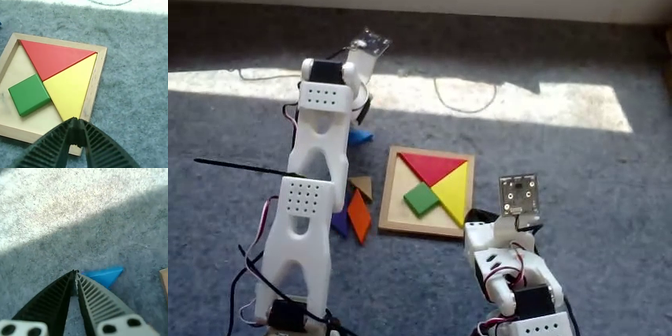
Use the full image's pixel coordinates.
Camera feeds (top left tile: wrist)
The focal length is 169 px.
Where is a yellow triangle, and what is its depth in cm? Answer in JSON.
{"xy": [70, 92], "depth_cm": 17.4}
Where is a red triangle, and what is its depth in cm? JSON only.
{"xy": [52, 57], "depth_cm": 19.3}
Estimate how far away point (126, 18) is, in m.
0.22
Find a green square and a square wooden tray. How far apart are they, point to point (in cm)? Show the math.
Green square: pixel (29, 94), depth ≈ 17.5 cm
Square wooden tray: pixel (100, 67), depth ≈ 18.3 cm
Offset in the image plane ≈ 7.9 cm
Depth offset = 18.3 − 17.5 = 0.8 cm
Straight-line distance = √(offset in the image plane² + depth offset²) = √(7.9² + 0.8²) = 7.9 cm
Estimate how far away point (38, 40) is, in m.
0.20
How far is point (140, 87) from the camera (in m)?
0.18
